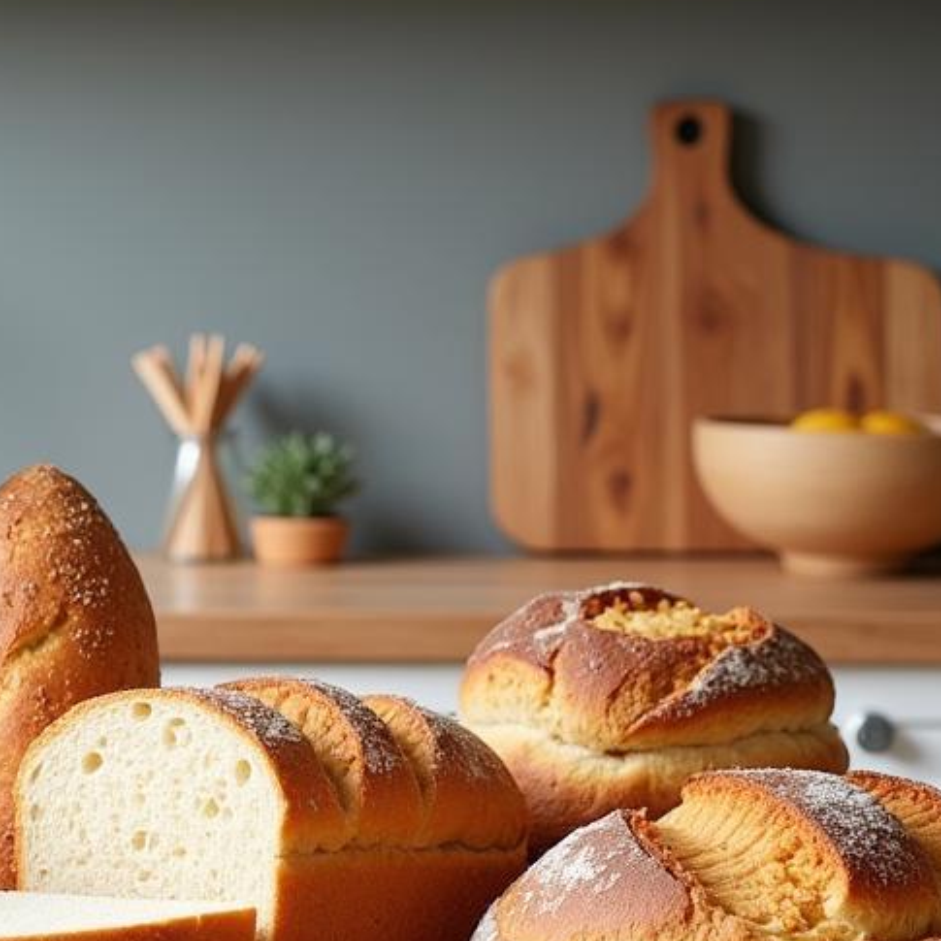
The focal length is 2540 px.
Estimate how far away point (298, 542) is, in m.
2.81
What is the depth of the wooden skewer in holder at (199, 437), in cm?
287.7
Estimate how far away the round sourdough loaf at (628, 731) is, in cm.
113.5
